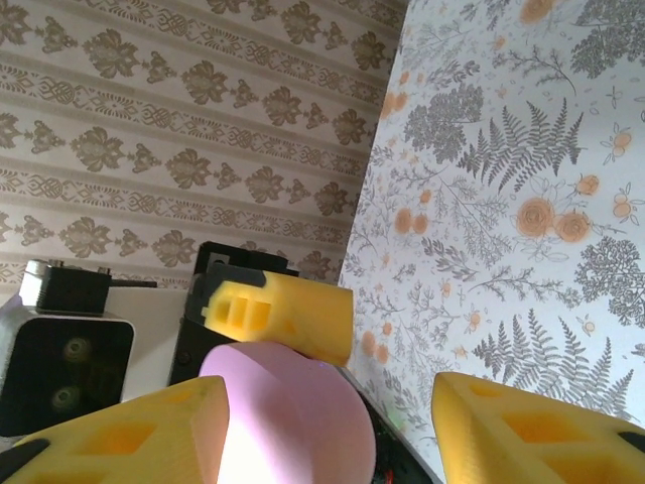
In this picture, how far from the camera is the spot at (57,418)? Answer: 12.1cm
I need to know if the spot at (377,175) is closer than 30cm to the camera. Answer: Nope
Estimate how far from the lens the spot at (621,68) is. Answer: 34.2cm
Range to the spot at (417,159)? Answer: 58.1cm
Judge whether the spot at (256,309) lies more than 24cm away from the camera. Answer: Nope
